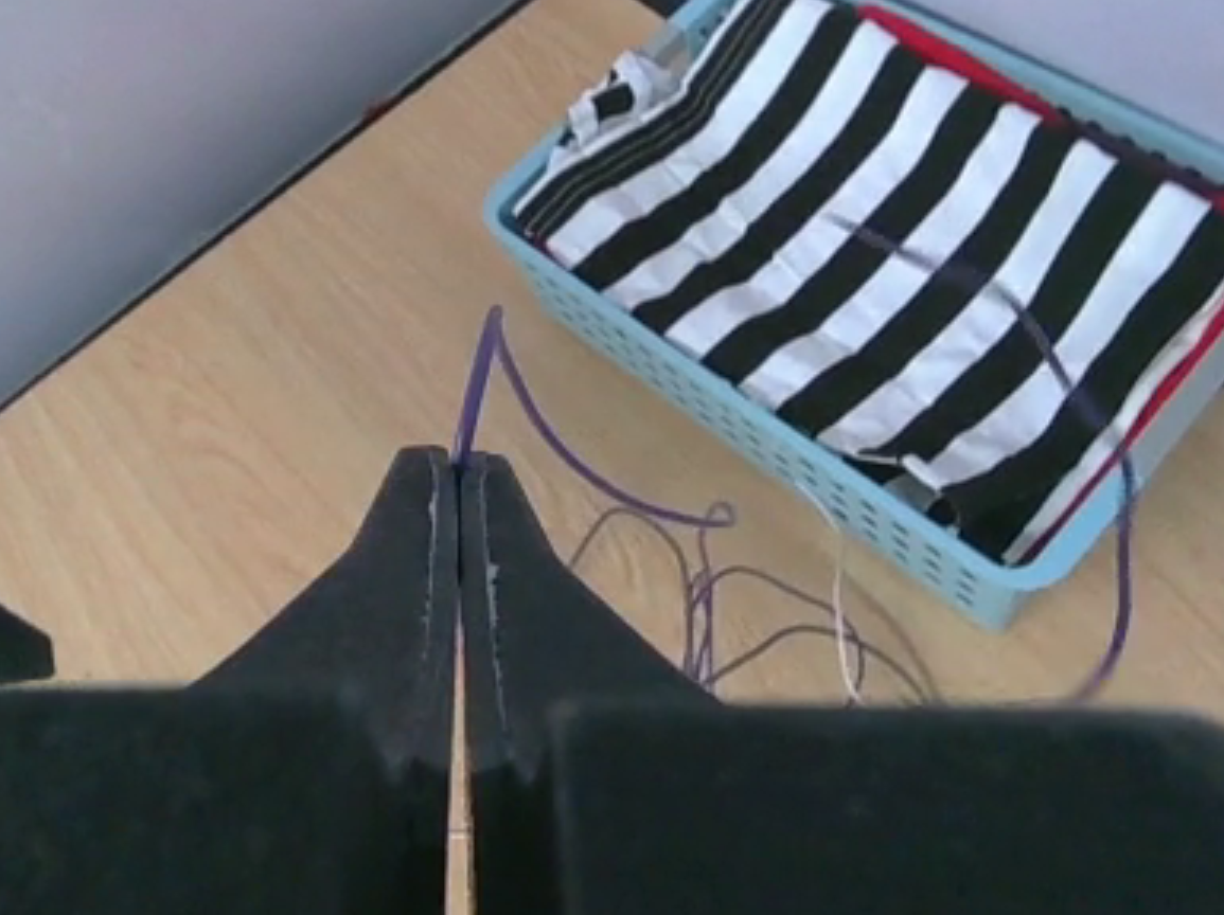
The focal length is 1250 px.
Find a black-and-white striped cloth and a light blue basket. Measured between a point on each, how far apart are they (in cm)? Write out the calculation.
Black-and-white striped cloth: at (904, 246), depth ≈ 54.6 cm
Light blue basket: at (742, 405), depth ≈ 50.4 cm
Offset across the image ≈ 10.4 cm
Depth offset = 54.6 - 50.4 = 4.2 cm
Total distance = sqrt(offset across the image^2 + depth offset^2) = sqrt(10.4^2 + 4.2^2) = 11.2 cm
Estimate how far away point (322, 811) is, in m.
0.039
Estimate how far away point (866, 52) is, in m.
0.575
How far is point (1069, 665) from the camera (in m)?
0.494
